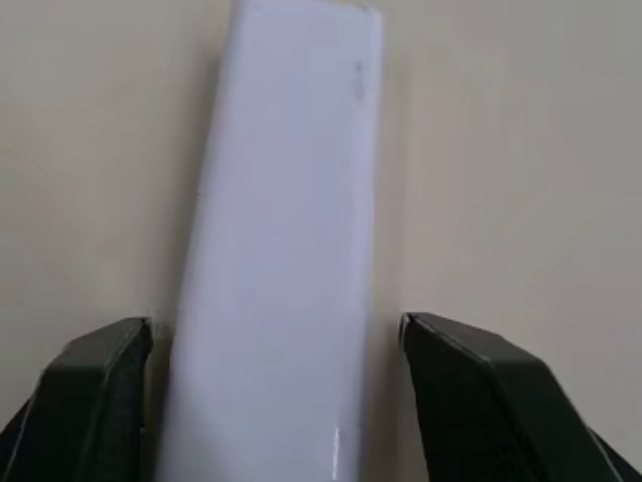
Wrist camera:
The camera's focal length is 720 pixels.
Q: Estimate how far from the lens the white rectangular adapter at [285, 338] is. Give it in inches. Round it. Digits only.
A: 3
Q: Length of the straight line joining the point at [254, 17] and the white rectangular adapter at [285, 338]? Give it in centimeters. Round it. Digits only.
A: 5
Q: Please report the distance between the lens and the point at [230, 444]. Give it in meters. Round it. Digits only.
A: 0.08
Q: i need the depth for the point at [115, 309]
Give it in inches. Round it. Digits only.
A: 4
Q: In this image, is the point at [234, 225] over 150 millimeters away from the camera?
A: no
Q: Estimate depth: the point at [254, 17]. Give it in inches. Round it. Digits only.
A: 4
